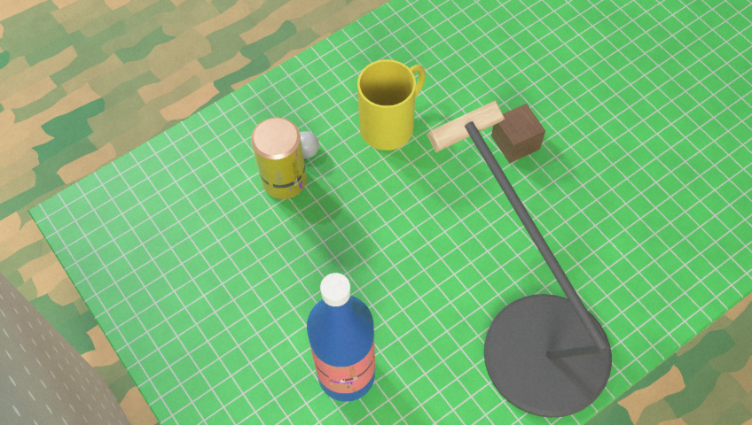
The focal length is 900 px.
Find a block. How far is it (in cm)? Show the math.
Position in the image: (518, 134)
Endpoints: (504, 113), (531, 152)
Size in pixels = √((531 - 504)² + (152 - 113)²) = 47 px
Actual size ≈ 7.0 cm
Depth = focal length × actual size / size in pixels = 900 × 7.0 / 47 = 134.0 cm
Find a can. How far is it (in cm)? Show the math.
Position in the image: (279, 158)
Endpoints: (257, 163), (302, 152)
Size in pixels = √((302 - 257)² + (163 - 152)²) = 46 px
Actual size ≈ 6.2 cm
Depth = focal length × actual size / size in pixels = 900 × 6.2 / 46 = 121.3 cm
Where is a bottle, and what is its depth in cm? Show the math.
Position in the image: (341, 341)
Endpoints: (309, 338), (373, 336)
Size in pixels = √((373 - 309)² + (338 - 336)²) = 64 px
Actual size ≈ 7.2 cm
Depth = focal length × actual size / size in pixels = 900 × 7.2 / 64 = 101.2 cm
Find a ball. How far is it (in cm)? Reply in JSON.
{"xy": [309, 143], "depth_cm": 130.1}
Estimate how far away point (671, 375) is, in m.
1.893
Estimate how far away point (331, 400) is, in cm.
116.8
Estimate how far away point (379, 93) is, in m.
1.340
